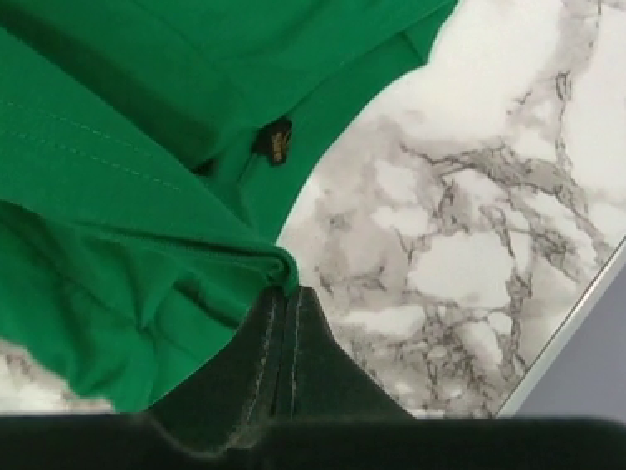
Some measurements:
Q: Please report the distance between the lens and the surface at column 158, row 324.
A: around 255 millimetres
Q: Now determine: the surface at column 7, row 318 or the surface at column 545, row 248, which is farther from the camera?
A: the surface at column 545, row 248
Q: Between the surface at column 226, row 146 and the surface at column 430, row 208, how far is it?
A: around 99 millimetres
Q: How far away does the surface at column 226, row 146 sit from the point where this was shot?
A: around 244 millimetres
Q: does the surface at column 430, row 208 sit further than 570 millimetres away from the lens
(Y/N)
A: N
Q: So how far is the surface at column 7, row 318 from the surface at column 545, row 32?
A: around 245 millimetres
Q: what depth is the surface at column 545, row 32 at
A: around 276 millimetres
